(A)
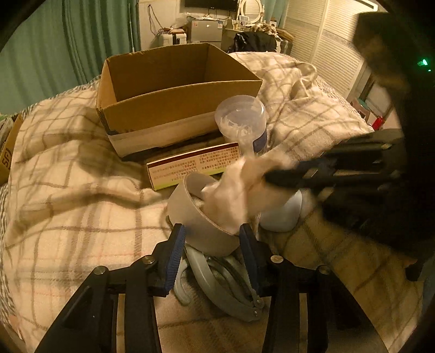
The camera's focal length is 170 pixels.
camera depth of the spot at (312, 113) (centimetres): 23.6
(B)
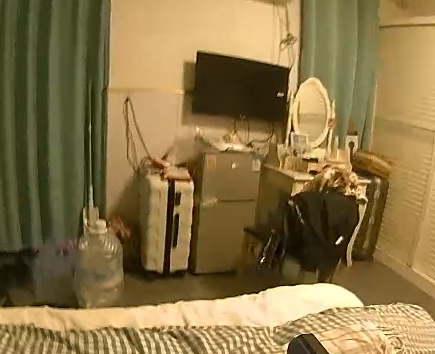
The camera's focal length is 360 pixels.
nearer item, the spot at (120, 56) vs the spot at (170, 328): spot at (170, 328)
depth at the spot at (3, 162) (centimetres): 204.4
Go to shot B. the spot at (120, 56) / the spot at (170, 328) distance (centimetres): 191.9
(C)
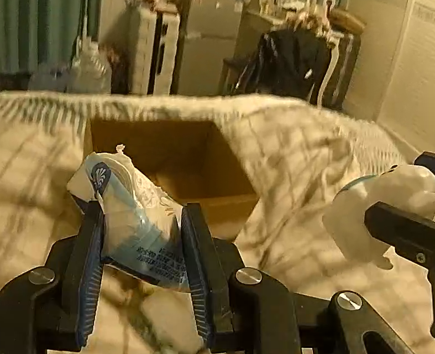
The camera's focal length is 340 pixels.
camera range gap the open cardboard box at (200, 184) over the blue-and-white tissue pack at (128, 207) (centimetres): 49.2
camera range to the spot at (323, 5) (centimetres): 265.8
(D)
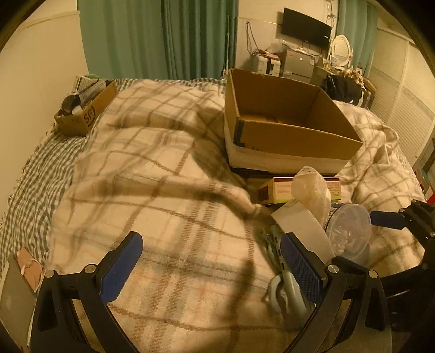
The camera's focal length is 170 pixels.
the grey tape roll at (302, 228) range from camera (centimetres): 12.9
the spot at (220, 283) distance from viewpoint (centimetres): 10.6
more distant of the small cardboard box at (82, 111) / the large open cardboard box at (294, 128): small cardboard box
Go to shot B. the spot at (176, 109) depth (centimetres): 239.1
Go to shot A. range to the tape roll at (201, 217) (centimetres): 11.9
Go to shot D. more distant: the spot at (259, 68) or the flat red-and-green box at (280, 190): spot at (259, 68)
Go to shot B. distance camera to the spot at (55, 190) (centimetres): 219.5
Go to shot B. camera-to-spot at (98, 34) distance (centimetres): 211.0
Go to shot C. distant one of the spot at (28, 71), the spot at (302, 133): spot at (28, 71)
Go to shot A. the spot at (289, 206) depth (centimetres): 14.9
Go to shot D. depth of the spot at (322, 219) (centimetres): 12.9
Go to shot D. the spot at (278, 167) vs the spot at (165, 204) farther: spot at (278, 167)
